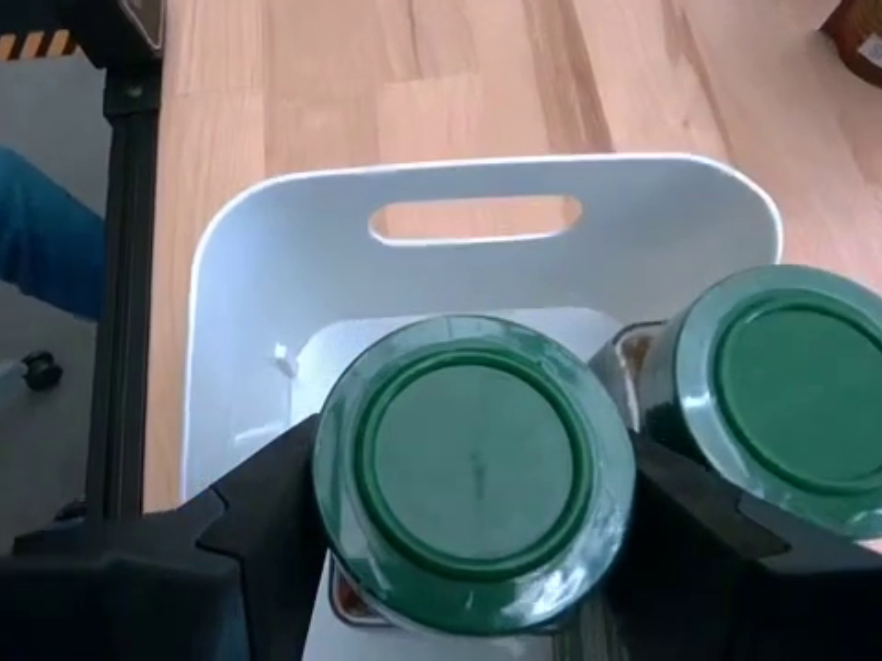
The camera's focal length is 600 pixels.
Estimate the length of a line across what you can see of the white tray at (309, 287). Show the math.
Physical size ≈ 13.0 cm
Edge pixels: (189, 352), (725, 166)
Size in pixels = √((725 - 189)² + (352 - 166)²) = 567 px
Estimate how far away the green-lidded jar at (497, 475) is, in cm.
7.9
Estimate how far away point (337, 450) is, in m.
0.079
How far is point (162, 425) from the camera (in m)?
0.206
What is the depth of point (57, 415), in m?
0.991
